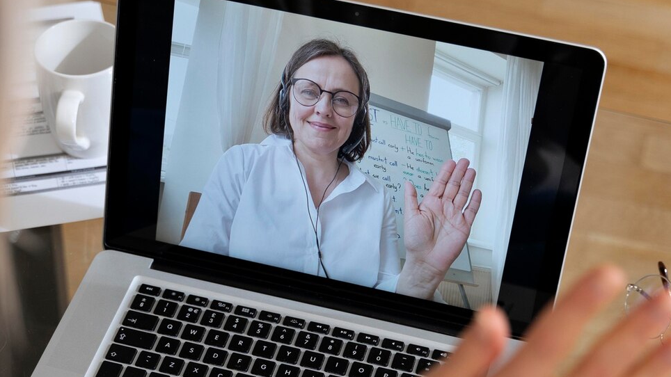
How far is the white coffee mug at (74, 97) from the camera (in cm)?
120.1
